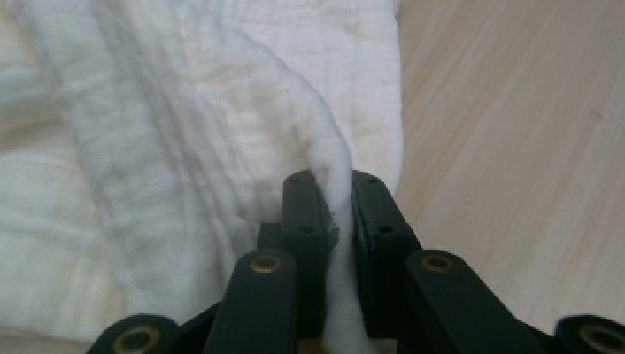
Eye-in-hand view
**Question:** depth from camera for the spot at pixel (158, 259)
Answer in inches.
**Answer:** 3.5 in.

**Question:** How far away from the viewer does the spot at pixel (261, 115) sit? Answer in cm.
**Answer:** 12.2 cm.

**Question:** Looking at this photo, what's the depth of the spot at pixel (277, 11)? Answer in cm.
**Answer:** 15.1 cm.

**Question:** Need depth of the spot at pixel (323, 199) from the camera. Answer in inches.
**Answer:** 3.7 in.

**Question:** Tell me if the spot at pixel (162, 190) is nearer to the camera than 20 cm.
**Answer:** Yes.

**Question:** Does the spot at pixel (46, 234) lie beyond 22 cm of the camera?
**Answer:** No.

